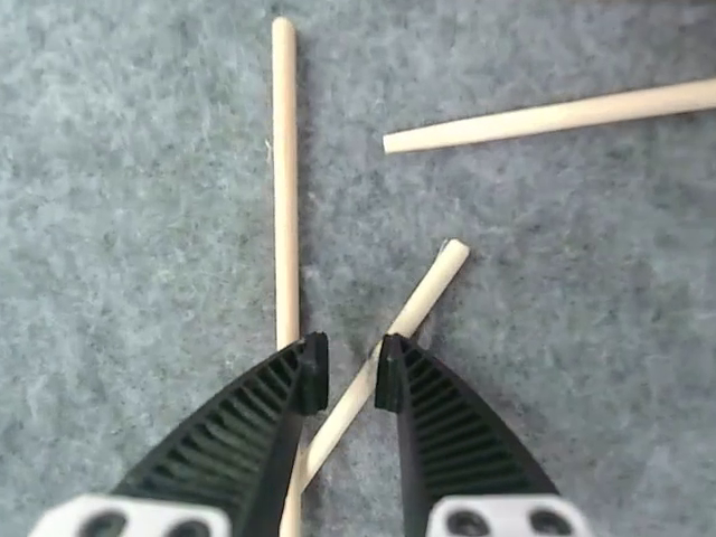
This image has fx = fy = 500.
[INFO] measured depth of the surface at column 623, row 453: 4.6 inches
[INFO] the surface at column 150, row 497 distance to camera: 3.1 inches
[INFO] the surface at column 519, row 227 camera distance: 4.6 inches
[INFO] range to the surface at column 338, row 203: 5.0 inches
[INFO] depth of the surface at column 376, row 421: 5.1 inches
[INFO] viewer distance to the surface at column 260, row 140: 5.1 inches
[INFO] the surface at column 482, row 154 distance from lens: 4.7 inches
